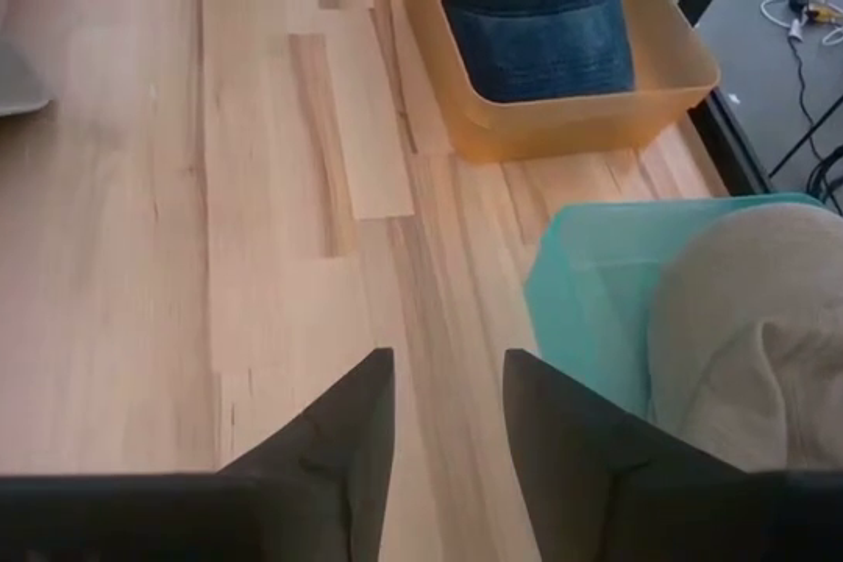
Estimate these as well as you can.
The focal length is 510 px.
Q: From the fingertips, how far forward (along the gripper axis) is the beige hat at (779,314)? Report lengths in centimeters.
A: Approx. 11.8 centimeters.
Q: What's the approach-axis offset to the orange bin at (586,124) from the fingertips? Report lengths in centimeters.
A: Close to 27.0 centimeters.
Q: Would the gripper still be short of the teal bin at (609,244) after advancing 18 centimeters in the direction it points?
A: Yes
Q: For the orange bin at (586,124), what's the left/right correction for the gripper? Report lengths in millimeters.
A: Estimate: 111 millimeters right.
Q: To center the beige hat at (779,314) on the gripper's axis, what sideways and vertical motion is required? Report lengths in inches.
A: Shift 6.4 inches right and 1.6 inches down.
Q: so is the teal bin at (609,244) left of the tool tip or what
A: No
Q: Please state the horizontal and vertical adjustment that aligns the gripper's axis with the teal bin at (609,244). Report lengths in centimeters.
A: You'd move 12.2 centimeters right and 3.8 centimeters down.
